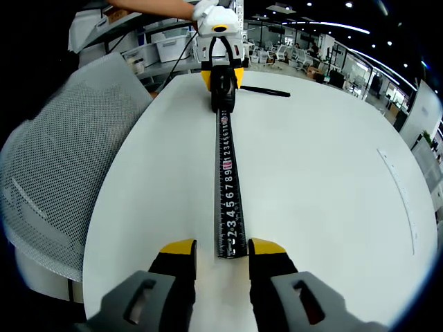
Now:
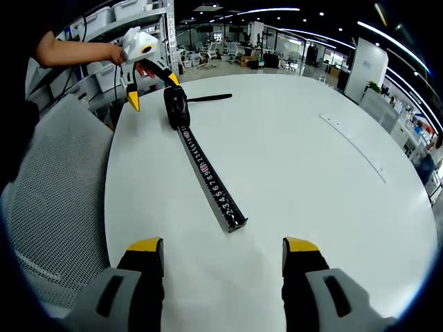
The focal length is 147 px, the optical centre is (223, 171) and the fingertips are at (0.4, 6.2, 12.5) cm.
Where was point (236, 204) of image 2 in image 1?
[247, 225]
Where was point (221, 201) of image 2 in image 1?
[229, 216]
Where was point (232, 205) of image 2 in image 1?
[239, 226]
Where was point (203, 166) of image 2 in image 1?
[227, 162]
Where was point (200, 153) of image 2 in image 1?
[230, 145]
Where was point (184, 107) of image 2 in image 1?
[230, 90]
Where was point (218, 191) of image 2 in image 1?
[230, 201]
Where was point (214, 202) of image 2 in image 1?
[220, 212]
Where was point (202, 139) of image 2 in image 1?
[240, 130]
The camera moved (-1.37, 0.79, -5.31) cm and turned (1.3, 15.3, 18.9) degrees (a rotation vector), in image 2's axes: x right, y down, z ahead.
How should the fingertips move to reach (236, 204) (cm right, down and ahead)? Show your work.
Match in image 1: (247, 225)
Lens distortion: small
With the camera's turn undone = (247, 225) rotated by (-1.3, -15.3, -18.9) degrees = (225, 223)
Shift in y = 223 - 204 = 19 px
Pixels from centre = 223 - 171 = 52 px
Depth = (focal length · move down - pixels from centre · move ahead) / shift = (147 · 0.79 - 52 · (-5.31)) / 19 = (116.13 - (-276.12)) / 19 = 392.25 / 19 = 20.6 cm
Right of the camera = (x - centre x) · depth / focal length = (236 - 223) · 20.6 / 147 = 1.8 cm
Down from the camera = (y - centre y) · depth / focal length = (204 - 171) · 20.6 / 147 = 4.6 cm
From the fingertips = (right, down, depth) - fingertips = (1.8, 4.6, 20.6) - (0.4, 6.2, 12.5) = (1.4, -1.6, 8.1) cm
Between the fingers? no
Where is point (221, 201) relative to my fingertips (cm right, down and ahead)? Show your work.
Match in image 1: (229, 216)
Lens distortion: small
With the camera's turn undone = (229, 216) rotated by (-1.3, -15.3, -18.9) degrees = (205, 222)
Shift in y = 222 - 201 = 21 px
Pixels from centre = 222 - 171 = 51 px
Depth = (focal length · move down - pixels from centre · move ahead) / shift = (147 · 0.79 - 51 · (-5.31)) / 21 = (116.13 - (-270.81)) / 21 = 386.94 / 21 = 18.4 cm
Right of the camera = (x - centre x) · depth / focal length = (221 - 223) · 18.4 / 147 = -0.3 cm
Down from the camera = (y - centre y) · depth / focal length = (201 - 171) · 18.4 / 147 = 3.8 cm
From the fingertips = (right, down, depth) - fingertips = (-0.3, 3.8, 18.4) - (0.4, 6.2, 12.5) = (-0.7, -2.4, 5.9) cm
Between the fingers? no
